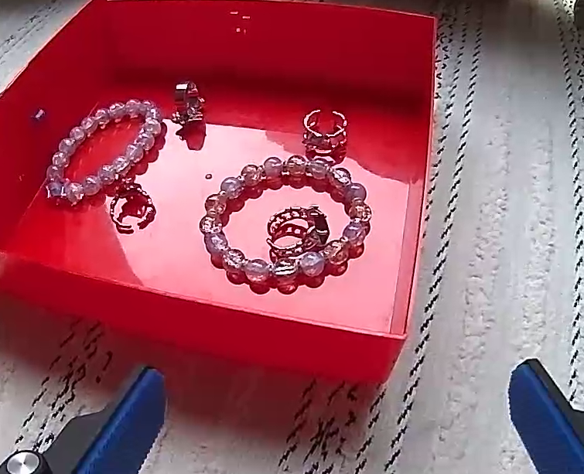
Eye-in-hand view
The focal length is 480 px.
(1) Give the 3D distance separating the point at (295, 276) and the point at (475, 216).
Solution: My estimate is 9.1 centimeters.
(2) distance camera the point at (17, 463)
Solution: The point at (17, 463) sits about 7.0 centimeters away.
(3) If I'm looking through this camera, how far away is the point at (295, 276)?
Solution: 19.2 centimeters or so.
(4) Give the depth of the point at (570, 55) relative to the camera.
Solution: Approximately 28.8 centimeters.
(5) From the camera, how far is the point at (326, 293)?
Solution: Looks like 19.2 centimeters.
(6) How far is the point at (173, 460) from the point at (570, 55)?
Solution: Around 35.3 centimeters.
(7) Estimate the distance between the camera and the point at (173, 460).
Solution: Maybe 15.9 centimeters.
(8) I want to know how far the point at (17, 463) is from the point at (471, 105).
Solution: Around 27.0 centimeters.
